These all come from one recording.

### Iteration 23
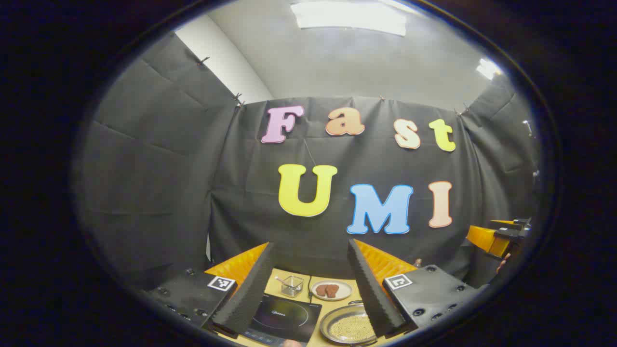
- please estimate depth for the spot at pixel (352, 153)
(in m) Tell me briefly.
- The spot at pixel (352, 153) is at a depth of 0.916m.

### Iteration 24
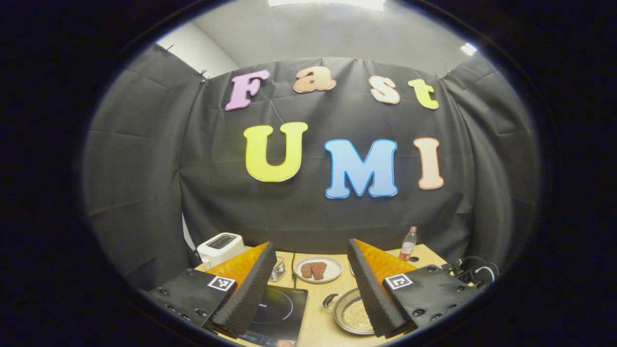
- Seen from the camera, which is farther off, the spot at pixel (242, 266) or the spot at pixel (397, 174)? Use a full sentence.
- Of the two, the spot at pixel (242, 266) and the spot at pixel (397, 174), the farther is the spot at pixel (397, 174).
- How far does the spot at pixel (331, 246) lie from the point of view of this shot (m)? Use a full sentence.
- The distance between the lens and the spot at pixel (331, 246) is 0.735m.
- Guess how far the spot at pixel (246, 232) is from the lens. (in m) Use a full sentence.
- From the viewpoint of this photo, the spot at pixel (246, 232) is 0.778m away.
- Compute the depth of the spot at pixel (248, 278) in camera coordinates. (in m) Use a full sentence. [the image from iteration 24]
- In camera coordinates, the spot at pixel (248, 278) has a depth of 0.076m.
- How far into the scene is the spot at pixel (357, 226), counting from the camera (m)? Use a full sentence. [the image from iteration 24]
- The range from the camera to the spot at pixel (357, 226) is 0.722m.
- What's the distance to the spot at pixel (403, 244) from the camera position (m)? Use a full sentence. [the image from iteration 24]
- The distance between the camera and the spot at pixel (403, 244) comes out to 0.538m.
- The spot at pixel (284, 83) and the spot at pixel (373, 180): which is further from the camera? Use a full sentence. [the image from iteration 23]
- Of the spot at pixel (284, 83) and the spot at pixel (373, 180), the one farther from the camera is the spot at pixel (284, 83).
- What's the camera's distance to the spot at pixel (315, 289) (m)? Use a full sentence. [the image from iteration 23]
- The range from the camera to the spot at pixel (315, 289) is 0.585m.
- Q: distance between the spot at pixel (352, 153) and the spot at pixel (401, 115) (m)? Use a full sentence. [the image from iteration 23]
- The real-world distance between the spot at pixel (352, 153) and the spot at pixel (401, 115) is approximately 0.560m.
